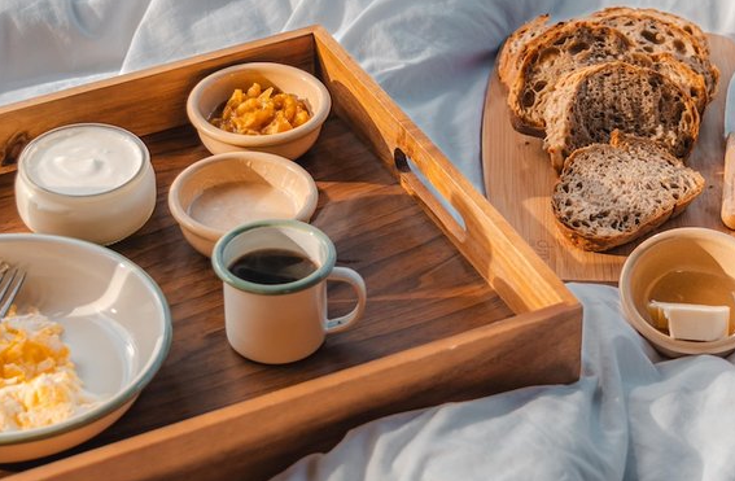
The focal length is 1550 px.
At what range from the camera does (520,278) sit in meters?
1.18

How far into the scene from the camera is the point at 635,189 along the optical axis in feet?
4.57

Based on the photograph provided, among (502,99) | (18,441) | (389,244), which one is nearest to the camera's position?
(18,441)

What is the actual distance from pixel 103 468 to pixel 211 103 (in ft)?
1.51

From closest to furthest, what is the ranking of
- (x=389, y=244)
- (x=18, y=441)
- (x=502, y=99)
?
(x=18, y=441)
(x=389, y=244)
(x=502, y=99)

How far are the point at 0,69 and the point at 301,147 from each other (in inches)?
16.4

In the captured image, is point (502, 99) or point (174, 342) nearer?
point (174, 342)

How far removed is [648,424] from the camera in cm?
117

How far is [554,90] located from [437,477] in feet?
1.87

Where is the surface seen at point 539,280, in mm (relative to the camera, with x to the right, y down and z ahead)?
(127, 29, 1161)

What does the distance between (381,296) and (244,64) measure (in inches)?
12.2

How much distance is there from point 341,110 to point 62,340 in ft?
1.29

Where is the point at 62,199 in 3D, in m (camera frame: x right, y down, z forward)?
(-0.24, -0.03, 1.21)

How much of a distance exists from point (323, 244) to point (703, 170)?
498mm

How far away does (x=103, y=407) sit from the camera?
1.02m

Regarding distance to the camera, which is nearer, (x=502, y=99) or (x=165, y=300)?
(x=165, y=300)

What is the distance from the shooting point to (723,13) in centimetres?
172

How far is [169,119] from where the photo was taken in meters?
1.40

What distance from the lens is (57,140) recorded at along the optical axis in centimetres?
128

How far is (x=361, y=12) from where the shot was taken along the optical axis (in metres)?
1.65

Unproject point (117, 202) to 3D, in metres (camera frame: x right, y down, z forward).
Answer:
(-0.20, -0.03, 1.22)

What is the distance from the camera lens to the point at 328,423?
42.9 inches

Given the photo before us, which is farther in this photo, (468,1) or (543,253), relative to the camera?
(468,1)
